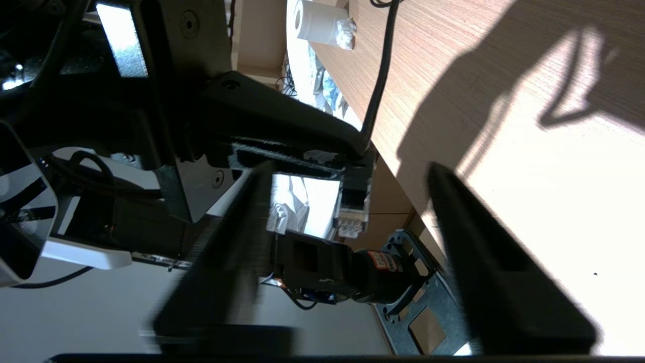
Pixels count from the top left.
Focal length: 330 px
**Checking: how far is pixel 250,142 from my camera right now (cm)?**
Roughly 15 centimetres.

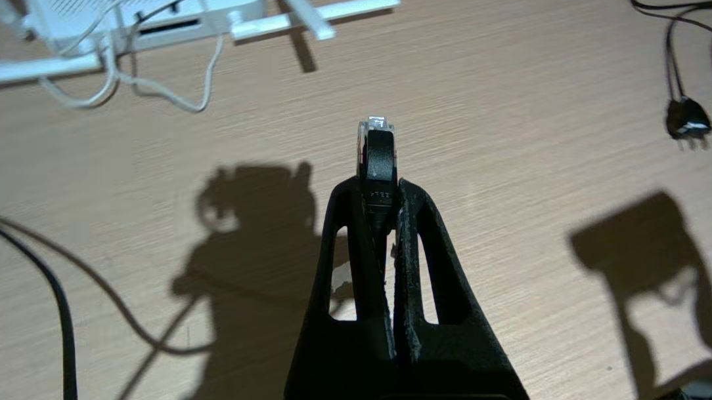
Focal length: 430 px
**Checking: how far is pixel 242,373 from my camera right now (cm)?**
Roughly 33 centimetres.

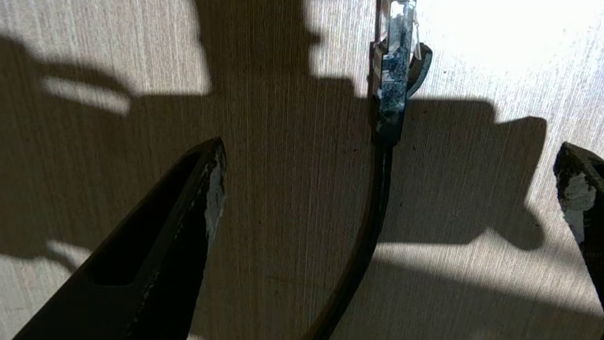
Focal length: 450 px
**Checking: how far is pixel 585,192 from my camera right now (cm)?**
Roughly 11 centimetres.

